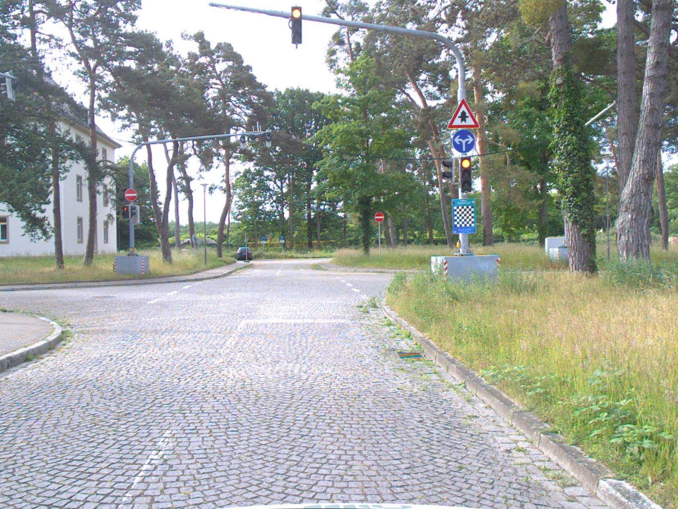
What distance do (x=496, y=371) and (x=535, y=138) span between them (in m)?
39.1

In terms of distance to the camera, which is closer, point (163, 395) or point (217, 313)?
point (163, 395)

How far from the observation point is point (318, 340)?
432 inches

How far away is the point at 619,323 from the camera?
23.8 ft

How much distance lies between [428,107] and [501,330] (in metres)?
40.3

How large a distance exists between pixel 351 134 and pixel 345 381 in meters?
37.8

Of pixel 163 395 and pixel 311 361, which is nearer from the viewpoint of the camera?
pixel 163 395

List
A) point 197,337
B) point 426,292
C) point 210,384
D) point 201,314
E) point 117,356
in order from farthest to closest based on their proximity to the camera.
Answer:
point 201,314
point 426,292
point 197,337
point 117,356
point 210,384

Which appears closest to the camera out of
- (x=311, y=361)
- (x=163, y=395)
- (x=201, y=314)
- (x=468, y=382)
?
(x=163, y=395)

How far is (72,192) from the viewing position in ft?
191

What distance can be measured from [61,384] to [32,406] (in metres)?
1.09

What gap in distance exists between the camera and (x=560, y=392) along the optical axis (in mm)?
6263

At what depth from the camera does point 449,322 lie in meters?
11.4

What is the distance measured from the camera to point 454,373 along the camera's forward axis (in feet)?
28.9

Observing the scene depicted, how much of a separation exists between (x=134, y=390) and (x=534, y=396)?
4.07 m

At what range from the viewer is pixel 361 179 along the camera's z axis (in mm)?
44335

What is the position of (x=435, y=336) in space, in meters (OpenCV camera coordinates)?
(1.54, 1.24, 10.96)

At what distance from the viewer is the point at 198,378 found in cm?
777

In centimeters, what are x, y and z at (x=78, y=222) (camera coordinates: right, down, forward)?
(-2296, -269, 5973)

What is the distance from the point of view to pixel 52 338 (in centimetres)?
1177

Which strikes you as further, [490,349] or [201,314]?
[201,314]

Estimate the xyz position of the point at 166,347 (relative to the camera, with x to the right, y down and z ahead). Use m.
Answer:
(-2.63, 1.35, 10.39)

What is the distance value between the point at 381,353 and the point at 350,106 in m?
40.7
